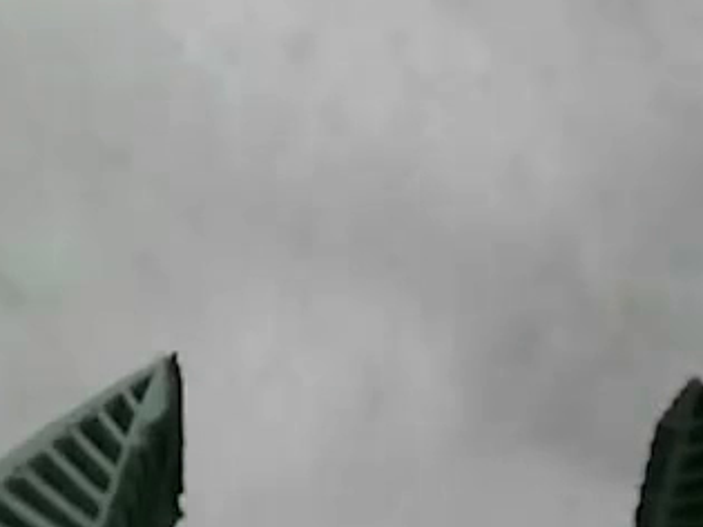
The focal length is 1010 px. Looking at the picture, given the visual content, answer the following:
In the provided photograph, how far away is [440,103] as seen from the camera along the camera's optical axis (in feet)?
0.423

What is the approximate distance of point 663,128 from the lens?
130 mm

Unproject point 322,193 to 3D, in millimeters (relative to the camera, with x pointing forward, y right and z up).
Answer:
(131, -4, 9)

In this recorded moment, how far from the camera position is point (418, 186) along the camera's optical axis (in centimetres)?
13.1

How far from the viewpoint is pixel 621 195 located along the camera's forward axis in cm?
13.1

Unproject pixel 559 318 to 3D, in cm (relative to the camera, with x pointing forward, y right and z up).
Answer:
(13.4, 2.6, -0.7)

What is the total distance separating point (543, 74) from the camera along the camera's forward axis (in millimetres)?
129

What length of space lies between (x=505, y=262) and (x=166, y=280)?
0.044m

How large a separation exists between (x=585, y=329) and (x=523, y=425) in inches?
0.59

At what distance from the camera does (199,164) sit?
13.0cm

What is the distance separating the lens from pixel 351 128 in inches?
5.10

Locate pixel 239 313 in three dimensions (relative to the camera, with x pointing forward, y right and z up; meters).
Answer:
(0.134, -0.015, -0.007)

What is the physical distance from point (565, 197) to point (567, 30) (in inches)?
0.82

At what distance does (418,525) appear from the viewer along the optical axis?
0.454ft

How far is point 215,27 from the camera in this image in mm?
127

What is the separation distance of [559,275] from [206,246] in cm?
4.6

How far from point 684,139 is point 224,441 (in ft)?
0.231

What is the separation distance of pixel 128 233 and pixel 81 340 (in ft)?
0.053
